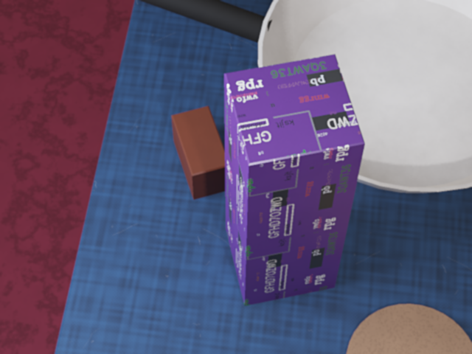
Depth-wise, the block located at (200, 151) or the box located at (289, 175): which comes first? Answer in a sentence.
Depth-wise, of the block located at (200, 151) and the box located at (289, 175), the nearer is the box.
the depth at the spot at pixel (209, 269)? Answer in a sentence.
The distance between the lens and the spot at pixel (209, 269) is 29.7 inches.
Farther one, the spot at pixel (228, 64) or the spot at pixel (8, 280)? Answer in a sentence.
Of the two, the spot at pixel (228, 64) and the spot at pixel (8, 280), the farther is the spot at pixel (8, 280).
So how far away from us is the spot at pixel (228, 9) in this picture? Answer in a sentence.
The spot at pixel (228, 9) sits 32.0 inches from the camera.
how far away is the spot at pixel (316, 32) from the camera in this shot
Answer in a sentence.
Looking through the camera, the spot at pixel (316, 32) is about 33.8 inches away.
